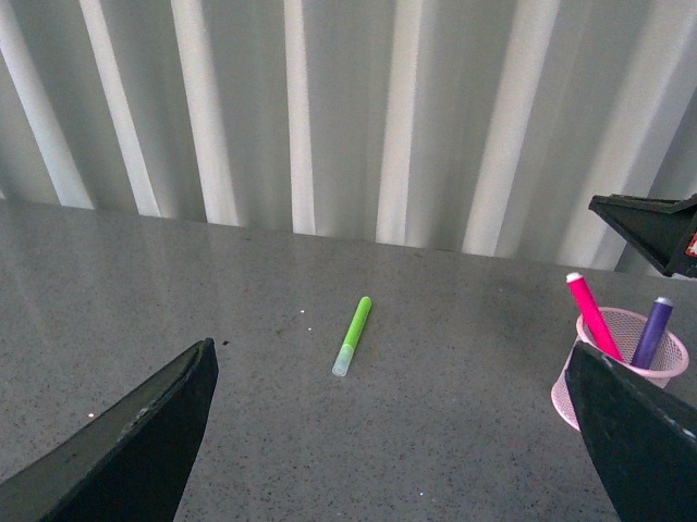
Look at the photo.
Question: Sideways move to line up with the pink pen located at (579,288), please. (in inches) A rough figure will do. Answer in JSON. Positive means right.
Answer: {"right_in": 7}

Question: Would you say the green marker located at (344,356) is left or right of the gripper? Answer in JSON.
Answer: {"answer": "left"}

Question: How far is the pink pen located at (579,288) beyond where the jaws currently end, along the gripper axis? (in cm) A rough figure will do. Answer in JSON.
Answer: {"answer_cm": 21}

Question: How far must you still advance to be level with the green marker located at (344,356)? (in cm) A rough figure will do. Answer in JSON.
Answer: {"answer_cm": 29}

